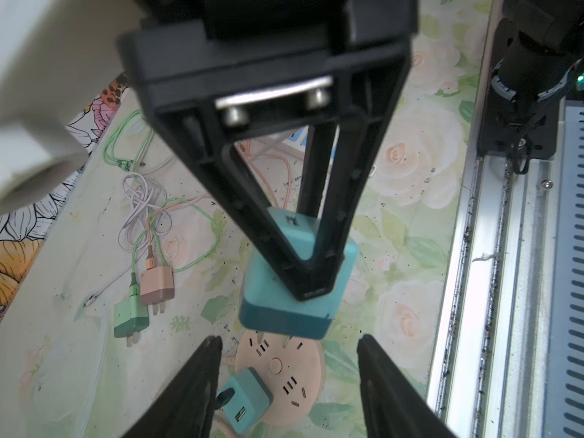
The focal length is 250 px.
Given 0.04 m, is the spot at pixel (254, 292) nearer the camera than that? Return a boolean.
false
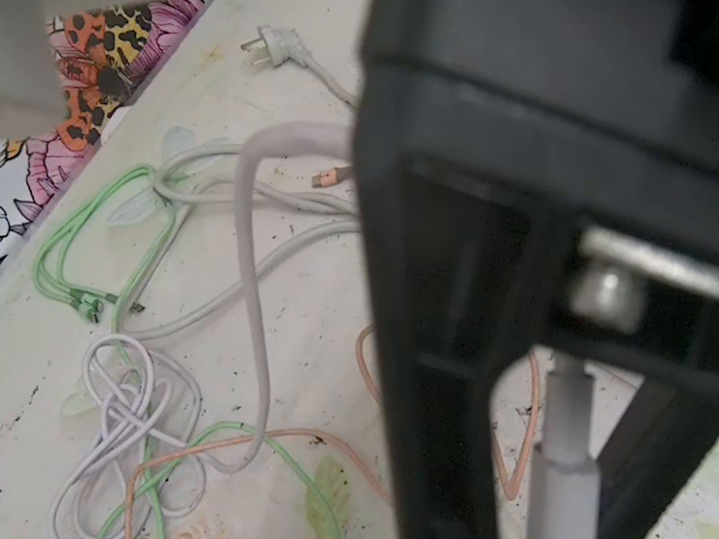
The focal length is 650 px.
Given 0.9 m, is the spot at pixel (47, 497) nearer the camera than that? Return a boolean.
true
